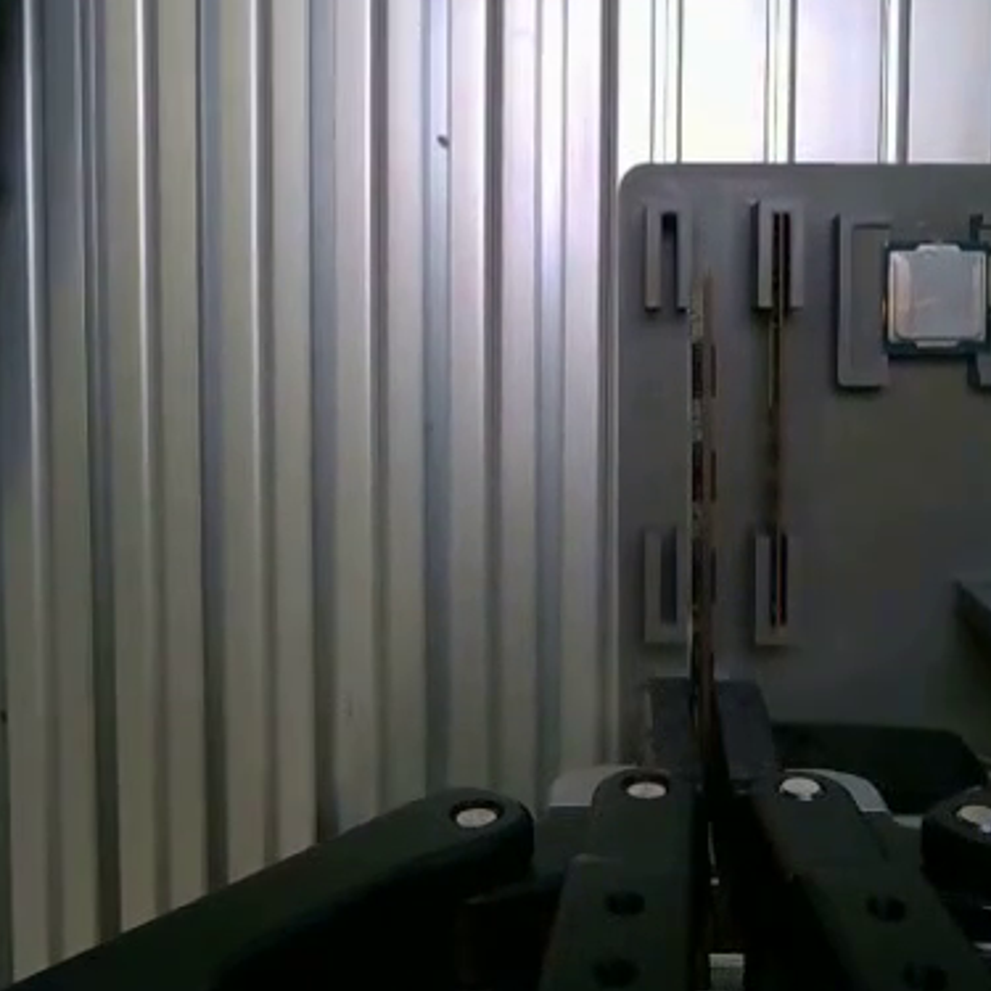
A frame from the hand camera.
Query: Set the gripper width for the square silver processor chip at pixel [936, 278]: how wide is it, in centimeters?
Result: Around 3.4 centimeters across.
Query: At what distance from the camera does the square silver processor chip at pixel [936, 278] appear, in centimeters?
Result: Its depth is about 34.1 centimeters.
